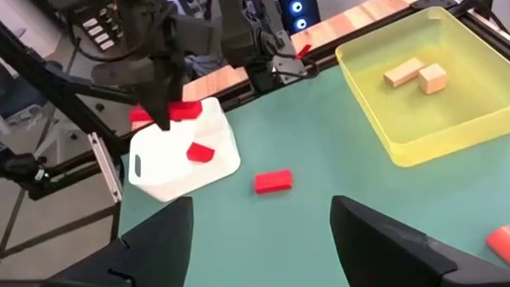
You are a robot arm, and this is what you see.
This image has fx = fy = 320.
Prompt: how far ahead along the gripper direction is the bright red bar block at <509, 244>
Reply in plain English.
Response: Projected onto the approach axis, the distance from the fingertips to the bright red bar block at <509, 244> comes to 19.4 cm.

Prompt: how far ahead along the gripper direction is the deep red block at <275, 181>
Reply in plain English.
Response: Projected onto the approach axis, the distance from the fingertips to the deep red block at <275, 181> comes to 38.7 cm.

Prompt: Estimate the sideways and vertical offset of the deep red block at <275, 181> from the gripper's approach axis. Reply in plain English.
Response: To center the deep red block at <275, 181> on the tool axis, the gripper moves 4.7 cm right and 16.5 cm down.

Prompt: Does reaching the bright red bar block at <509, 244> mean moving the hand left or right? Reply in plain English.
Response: With the gripper as reference, the bright red bar block at <509, 244> sits to the right.

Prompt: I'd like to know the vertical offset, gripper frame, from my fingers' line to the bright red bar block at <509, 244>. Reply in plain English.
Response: In the tool frame, the up-or-down offset from the tool line to the bright red bar block at <509, 244> is 15.2 cm down.

